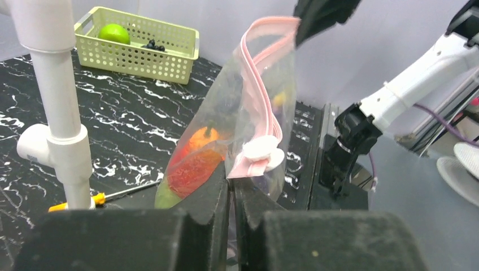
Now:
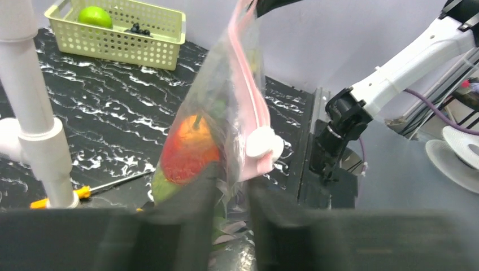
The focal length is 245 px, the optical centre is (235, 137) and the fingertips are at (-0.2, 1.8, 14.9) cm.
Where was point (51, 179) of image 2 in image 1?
[73, 183]
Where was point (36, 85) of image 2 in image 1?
[69, 93]
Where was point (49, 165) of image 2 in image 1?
[72, 168]
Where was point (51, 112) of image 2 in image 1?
[79, 118]
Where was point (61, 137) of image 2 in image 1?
[85, 142]
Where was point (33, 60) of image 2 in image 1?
[69, 69]
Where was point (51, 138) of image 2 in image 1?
[77, 142]
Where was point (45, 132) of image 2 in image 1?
[72, 137]
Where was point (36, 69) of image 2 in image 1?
[71, 78]
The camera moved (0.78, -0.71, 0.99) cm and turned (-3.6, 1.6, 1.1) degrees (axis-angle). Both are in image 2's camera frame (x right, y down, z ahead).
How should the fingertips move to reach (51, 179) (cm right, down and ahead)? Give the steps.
In image 1: (73, 183)
Lens distortion: small
Corrected for the turn = (73, 183) rotated by (3.6, -1.6, -1.1) degrees = (65, 171)
Shift in x = 65 − 51 = 14 px
Pixels from centre = 65 − 235 = -170 px
Depth = (focal length × move right − pixels from centre × move ahead) / shift = (245 × 0.78 − (-170) × 0.99) / 14 = (191.1 − (-168.3)) / 14 = 359.4 / 14 = 25.7 cm
Right of the camera ≈ -19.6 cm
Down from the camera ≈ 4.5 cm
From the fingertips = (right, down, depth) − fingertips = (-19.6, 4.5, 25.7) − (-0.2, 1.8, 14.9) = (-19.4, 2.7, 10.8) cm
Between the fingers? no
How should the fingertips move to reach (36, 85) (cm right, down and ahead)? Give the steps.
In image 1: (69, 93)
Lens distortion: small
Corrected for the turn = (69, 93) rotated by (3.6, -1.6, -1.1) degrees = (56, 79)
Shift in x = 56 − 36 = 20 px
Pixels from centre = 56 − 235 = -179 px
Depth = (focal length × move right − pixels from centre × move ahead) / shift = (245 × 0.78 − (-179) × 0.99) / 20 = (191.1 − (-177.21)) / 20 = 368.31 / 20 = 18.4 cm
Right of the camera ≈ -15.2 cm
Down from the camera ≈ -4.0 cm
From the fingertips = (right, down, depth) − fingertips = (-15.2, -4.0, 18.4) − (-0.2, 1.8, 14.9) = (-15.0, -5.8, 3.5) cm
Between the fingers? no
